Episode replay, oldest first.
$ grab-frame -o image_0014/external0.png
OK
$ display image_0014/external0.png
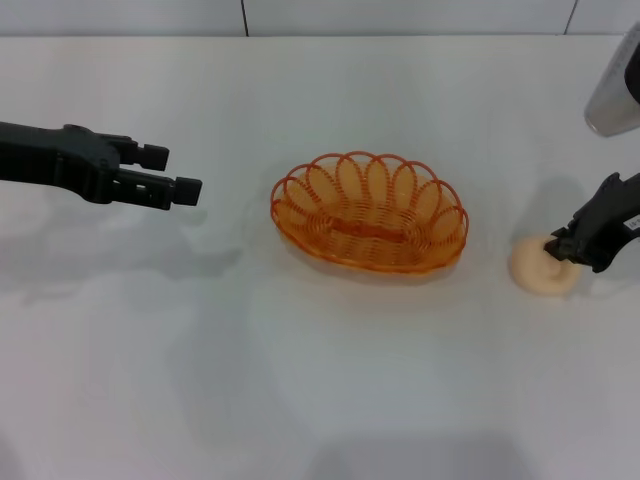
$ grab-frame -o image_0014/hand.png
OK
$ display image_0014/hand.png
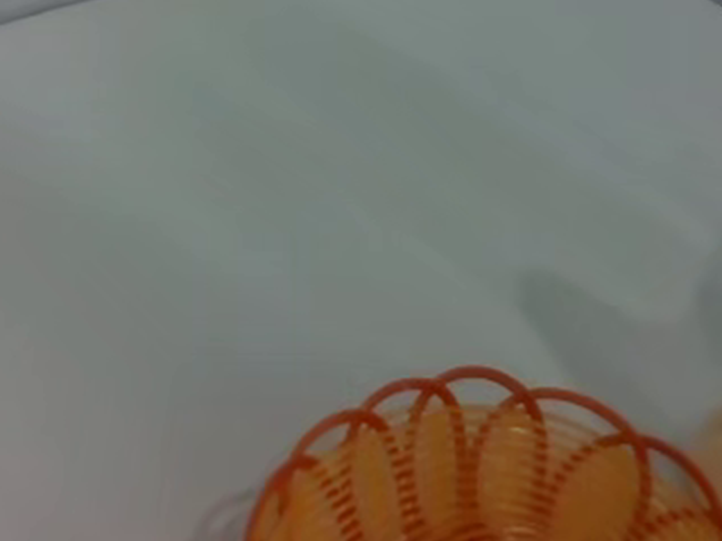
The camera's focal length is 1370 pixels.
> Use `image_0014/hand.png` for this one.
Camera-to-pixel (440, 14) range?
28.8 in
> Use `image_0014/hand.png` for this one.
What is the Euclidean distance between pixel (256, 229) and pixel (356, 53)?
6.7 in
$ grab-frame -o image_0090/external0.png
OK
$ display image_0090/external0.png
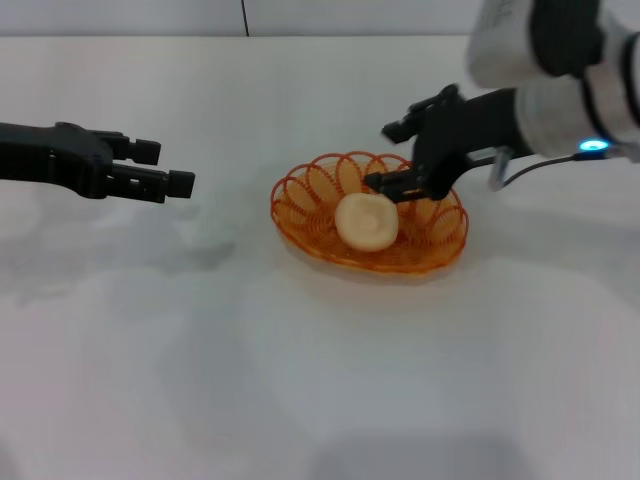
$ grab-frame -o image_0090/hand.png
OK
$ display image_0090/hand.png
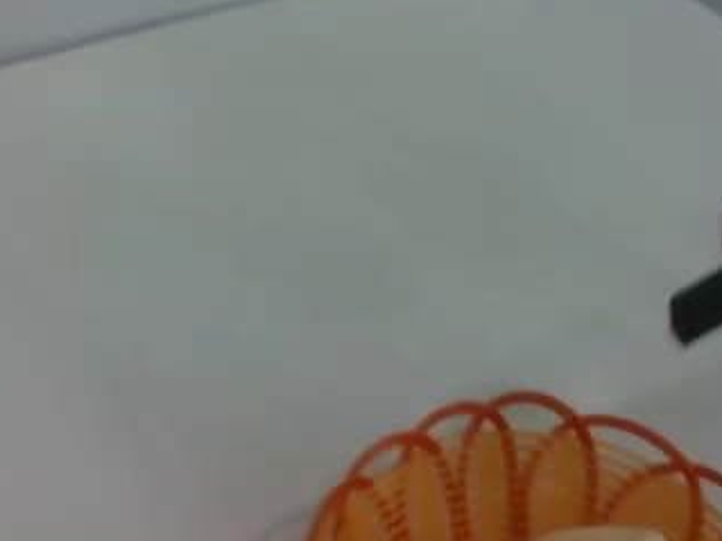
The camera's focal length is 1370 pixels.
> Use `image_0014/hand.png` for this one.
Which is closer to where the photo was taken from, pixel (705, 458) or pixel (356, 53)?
pixel (705, 458)
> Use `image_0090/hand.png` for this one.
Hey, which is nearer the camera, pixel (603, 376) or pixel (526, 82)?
pixel (603, 376)
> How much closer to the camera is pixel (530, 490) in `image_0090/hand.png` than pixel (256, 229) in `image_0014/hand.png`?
3.9 in
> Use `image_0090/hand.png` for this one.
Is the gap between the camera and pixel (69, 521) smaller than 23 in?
yep
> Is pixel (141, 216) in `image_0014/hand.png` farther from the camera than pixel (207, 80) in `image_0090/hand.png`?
nope
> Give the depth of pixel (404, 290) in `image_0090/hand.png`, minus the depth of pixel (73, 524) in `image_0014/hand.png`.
5.9 in
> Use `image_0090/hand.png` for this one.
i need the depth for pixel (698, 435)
21.1 in
